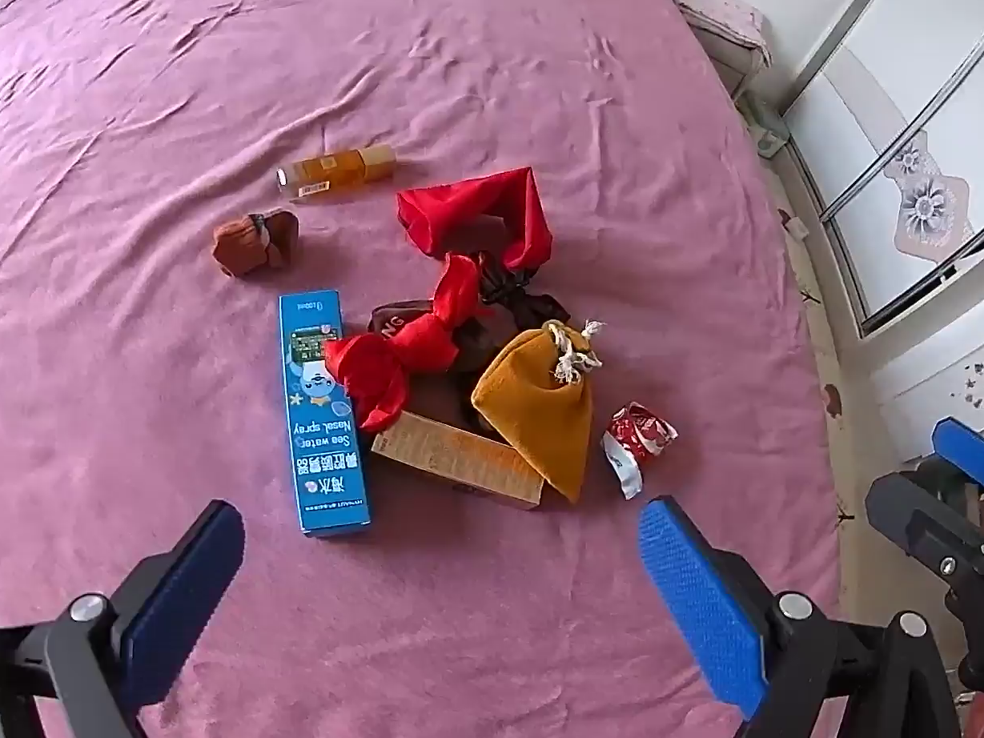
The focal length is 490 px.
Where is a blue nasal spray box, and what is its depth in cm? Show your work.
Pixel: (324, 411)
Edges: (286, 418), (351, 408)
Span in the image = √((351 − 286)² + (418 − 408)²) = 66 px
Actual span ≈ 4.6 cm
Distance = focal length × actual span ÷ span in the image = 490 × 4.6 ÷ 66 = 34.2 cm
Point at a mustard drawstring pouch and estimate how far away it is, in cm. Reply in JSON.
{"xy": [539, 405], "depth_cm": 33.4}
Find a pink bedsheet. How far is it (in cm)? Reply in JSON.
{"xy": [118, 151], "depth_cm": 44.5}
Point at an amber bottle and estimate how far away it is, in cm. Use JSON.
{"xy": [339, 173], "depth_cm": 45.8}
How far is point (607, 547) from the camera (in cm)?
36.6
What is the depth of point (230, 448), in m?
0.348
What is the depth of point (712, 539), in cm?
38.6
